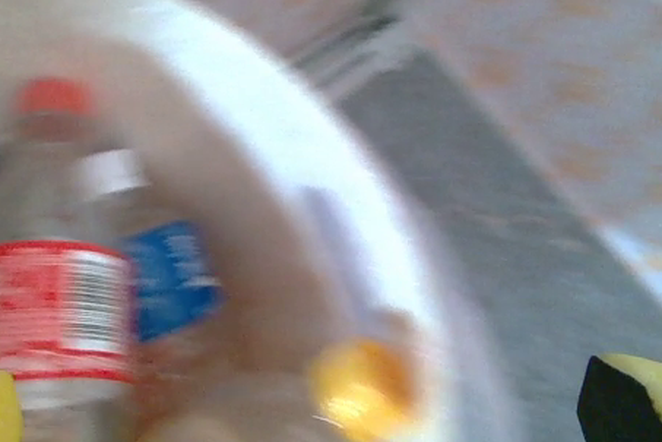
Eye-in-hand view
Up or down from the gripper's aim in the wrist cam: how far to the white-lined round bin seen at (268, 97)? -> 2 millimeters up
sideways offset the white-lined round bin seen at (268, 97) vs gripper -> 11 millimeters left
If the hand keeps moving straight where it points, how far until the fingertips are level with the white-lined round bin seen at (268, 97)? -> Around 139 millimeters
